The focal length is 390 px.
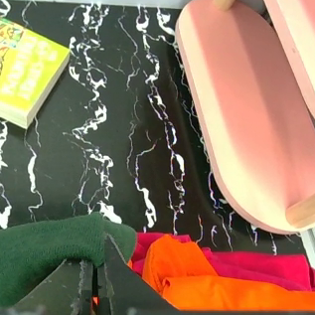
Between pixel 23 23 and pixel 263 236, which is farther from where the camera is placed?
pixel 23 23

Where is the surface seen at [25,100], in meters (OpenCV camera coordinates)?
(-0.163, -0.071, 0.471)

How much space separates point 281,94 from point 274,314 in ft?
2.040

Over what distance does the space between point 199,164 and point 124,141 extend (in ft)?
0.351

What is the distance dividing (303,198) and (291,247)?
0.220ft

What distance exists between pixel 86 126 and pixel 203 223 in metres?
0.199

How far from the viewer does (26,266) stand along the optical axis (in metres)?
0.129

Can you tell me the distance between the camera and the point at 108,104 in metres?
0.546

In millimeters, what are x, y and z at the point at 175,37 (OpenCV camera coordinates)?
(26, -190, 646)

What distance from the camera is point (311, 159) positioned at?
0.579 metres

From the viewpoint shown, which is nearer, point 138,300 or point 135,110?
point 138,300

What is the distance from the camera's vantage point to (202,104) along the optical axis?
557 mm

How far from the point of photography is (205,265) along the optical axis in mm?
389

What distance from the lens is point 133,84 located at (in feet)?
1.891

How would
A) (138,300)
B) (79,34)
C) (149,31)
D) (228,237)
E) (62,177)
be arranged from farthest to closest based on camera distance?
1. (149,31)
2. (79,34)
3. (228,237)
4. (62,177)
5. (138,300)

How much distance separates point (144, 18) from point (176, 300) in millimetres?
474

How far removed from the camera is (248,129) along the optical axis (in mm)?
563

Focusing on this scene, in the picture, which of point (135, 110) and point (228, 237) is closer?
point (228, 237)

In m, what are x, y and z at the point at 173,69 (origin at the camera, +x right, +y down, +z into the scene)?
(0.022, -0.133, 0.615)

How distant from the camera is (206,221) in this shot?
0.510 meters

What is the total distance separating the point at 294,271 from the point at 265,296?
0.454ft

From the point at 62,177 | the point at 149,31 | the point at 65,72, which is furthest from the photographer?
the point at 149,31

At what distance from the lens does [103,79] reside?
0.563 metres
